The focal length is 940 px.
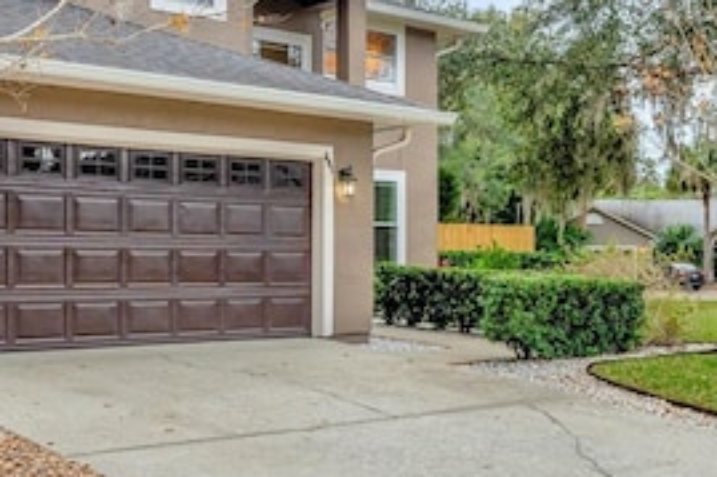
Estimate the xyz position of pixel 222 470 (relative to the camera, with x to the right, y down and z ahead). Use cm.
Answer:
(-78, 131, 540)

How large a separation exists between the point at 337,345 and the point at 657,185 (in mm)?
43740

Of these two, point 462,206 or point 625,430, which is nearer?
point 625,430

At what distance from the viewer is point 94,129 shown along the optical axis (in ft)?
28.5

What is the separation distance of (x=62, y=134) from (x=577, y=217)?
840 inches

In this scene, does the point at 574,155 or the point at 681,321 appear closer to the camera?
the point at 681,321

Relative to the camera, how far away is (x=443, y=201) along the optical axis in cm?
2924

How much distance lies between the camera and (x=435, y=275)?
13.3m

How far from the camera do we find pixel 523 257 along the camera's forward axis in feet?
61.7

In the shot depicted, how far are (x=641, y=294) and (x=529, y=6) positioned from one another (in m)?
10.2

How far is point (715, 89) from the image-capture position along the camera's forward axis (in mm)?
11192

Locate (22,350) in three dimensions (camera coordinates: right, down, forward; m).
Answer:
(-3.09, 1.04, 8.40)

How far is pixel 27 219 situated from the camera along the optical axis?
8.37 m

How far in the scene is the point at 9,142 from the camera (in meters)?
8.26

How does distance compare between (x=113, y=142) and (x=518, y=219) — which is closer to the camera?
(x=113, y=142)

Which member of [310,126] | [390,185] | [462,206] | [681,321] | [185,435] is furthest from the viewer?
[462,206]

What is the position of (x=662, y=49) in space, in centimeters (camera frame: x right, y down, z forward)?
(564, -363, 1859)

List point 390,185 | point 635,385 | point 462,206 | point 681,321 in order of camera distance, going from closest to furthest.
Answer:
point 635,385 < point 681,321 < point 390,185 < point 462,206

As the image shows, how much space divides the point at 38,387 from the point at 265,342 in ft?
11.4

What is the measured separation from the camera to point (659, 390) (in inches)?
334

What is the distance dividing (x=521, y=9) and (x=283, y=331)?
11793 mm

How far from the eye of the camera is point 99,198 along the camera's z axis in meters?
8.90

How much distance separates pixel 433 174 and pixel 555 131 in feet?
20.8
